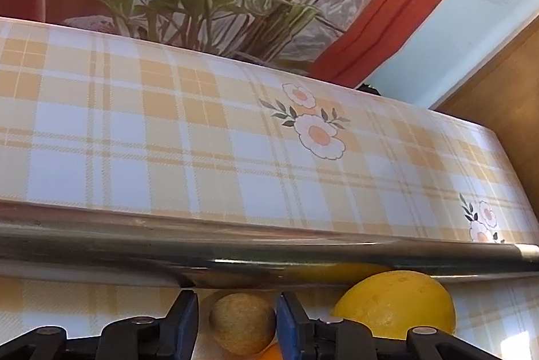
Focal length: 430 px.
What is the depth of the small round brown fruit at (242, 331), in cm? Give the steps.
True size ~ 2.5 cm
Edges: (242, 293), (242, 355)
Size in the image = 355 - 293 = 62 px
Depth = focal length * true size / size in the image = 430 * 2.5 / 62 = 17.3 cm
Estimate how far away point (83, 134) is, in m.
0.20
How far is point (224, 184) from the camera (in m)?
0.22
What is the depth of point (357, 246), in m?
0.20
